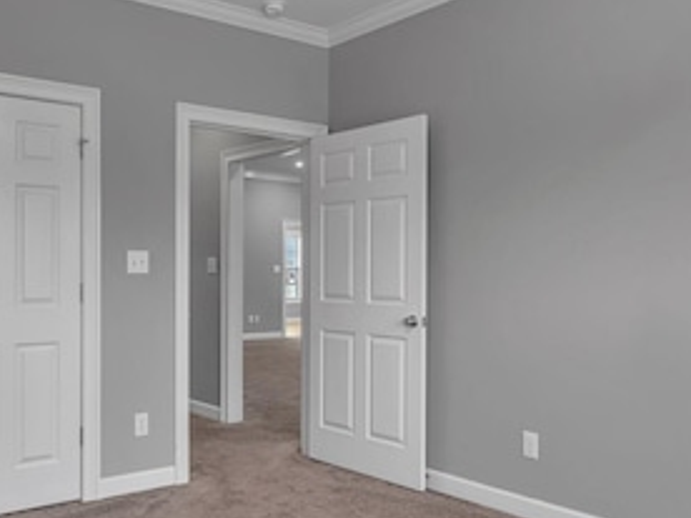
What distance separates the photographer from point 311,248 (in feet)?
15.0

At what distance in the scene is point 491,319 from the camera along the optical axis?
3.84 meters

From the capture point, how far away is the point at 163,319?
3.95 m

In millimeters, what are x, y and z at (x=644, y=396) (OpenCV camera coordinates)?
(1224, 576, 3259)

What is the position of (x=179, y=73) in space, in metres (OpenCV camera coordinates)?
(-0.92, -1.01, 4.05)

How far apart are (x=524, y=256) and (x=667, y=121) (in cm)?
86

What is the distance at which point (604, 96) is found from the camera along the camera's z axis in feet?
11.2

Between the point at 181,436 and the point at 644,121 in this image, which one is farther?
the point at 181,436

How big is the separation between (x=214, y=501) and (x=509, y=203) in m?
2.08

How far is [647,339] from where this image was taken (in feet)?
10.7

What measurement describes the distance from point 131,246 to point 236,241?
209 cm

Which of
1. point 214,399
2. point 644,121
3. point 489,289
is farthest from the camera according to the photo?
point 214,399

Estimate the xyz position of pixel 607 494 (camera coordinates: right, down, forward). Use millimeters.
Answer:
(1112, 1021, 3363)

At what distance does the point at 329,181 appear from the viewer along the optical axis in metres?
4.51

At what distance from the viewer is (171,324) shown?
3.98 metres

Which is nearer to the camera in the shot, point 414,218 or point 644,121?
point 644,121

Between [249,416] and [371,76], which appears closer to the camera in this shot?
[371,76]

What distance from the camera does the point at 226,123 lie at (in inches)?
168

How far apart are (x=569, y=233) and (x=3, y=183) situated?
262cm

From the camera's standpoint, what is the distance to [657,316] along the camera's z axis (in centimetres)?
322

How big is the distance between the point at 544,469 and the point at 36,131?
9.48ft

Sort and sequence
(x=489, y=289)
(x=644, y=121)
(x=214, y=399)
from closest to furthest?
(x=644, y=121) < (x=489, y=289) < (x=214, y=399)

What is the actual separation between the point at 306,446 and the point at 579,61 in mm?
2696
